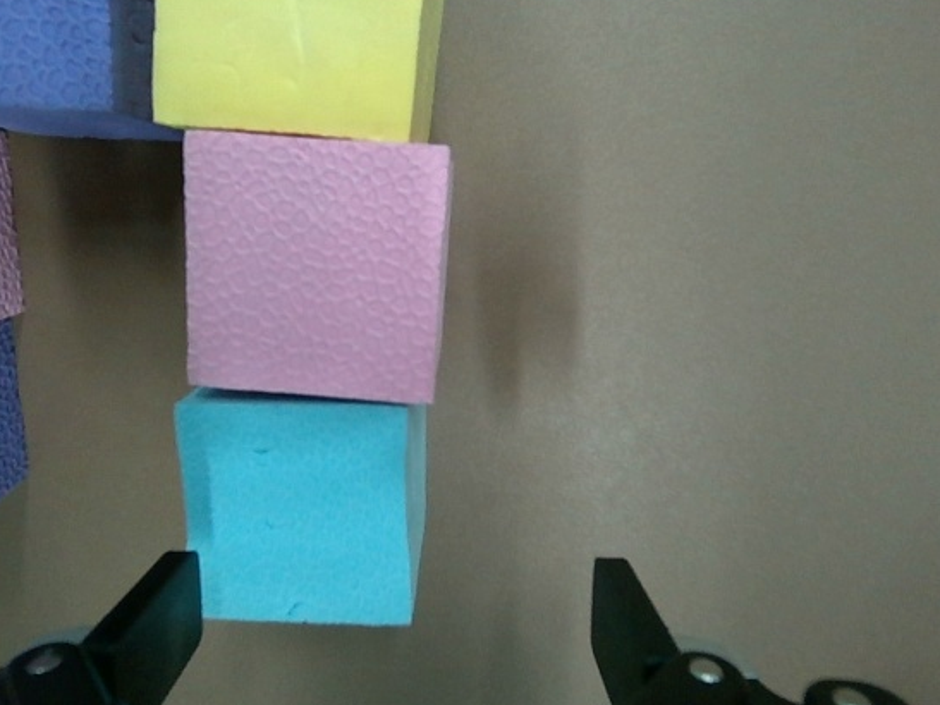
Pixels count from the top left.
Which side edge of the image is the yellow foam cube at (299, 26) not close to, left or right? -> right
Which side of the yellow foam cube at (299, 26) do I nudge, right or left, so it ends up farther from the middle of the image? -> right
